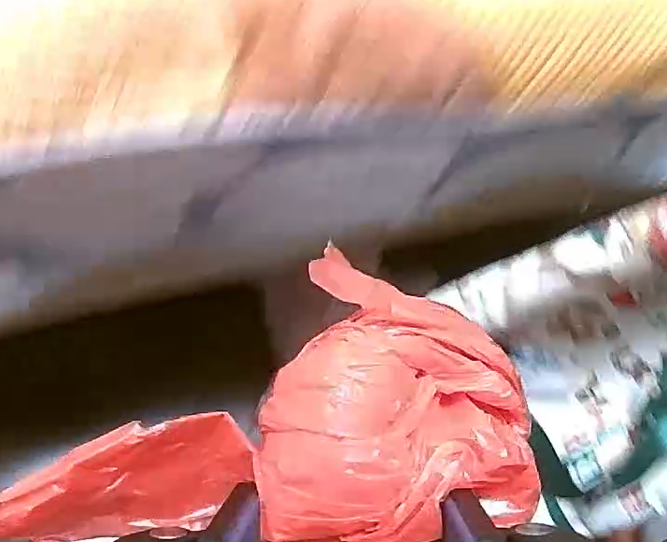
> is pixel (x=453, y=210) nearer to camera compared to the crumpled red plastic bag at (x=377, y=449)
No.
> How far away does pixel (x=111, y=278) sit from the point where this was shot? Round it.
Approximately 29 centimeters.
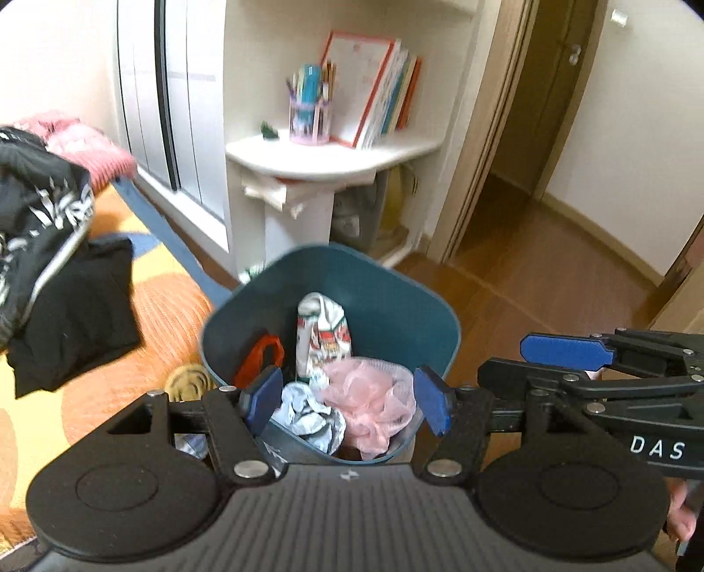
> is the red plastic bag at (x=259, y=357) nearer to camera compared to the orange patterned bed at (x=128, y=381)
No.
> How far away does the crumpled white-grey paper at (x=307, y=414) sit from the point where this was shot? Round it.
Approximately 31 centimeters.
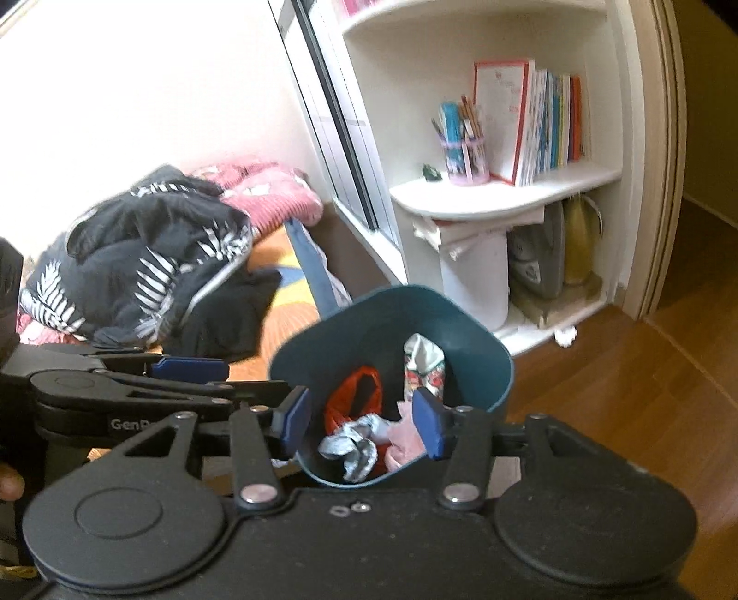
> is pixel (x=620, y=243) nearer to camera compared to the white corner shelf at (x=502, y=194)
No.
> How far away does pixel (x=268, y=124) sit from the point where this was shot? Round it.
Approximately 149 centimeters.
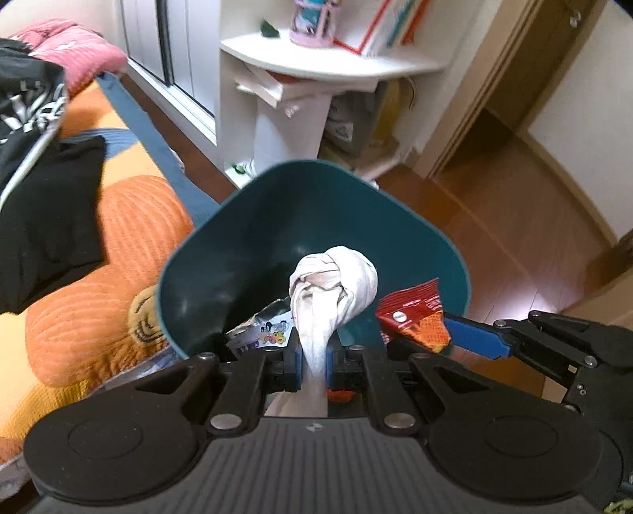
> is pixel (x=427, y=384) nearer to camera compared to the printed wrapper at (x=265, y=328)
Yes.
> How far away does the wooden floor at (x=514, y=221) sit from the point where this was shot? Round it.
Approximately 99 centimeters.
